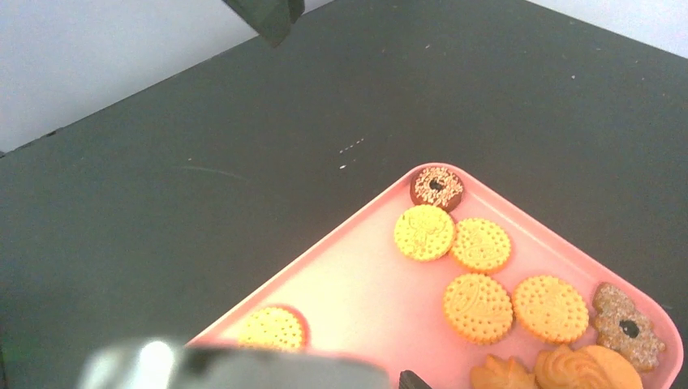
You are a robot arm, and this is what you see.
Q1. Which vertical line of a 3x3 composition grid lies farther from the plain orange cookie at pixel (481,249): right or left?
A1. Left

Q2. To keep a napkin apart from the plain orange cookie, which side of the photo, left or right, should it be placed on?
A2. Left

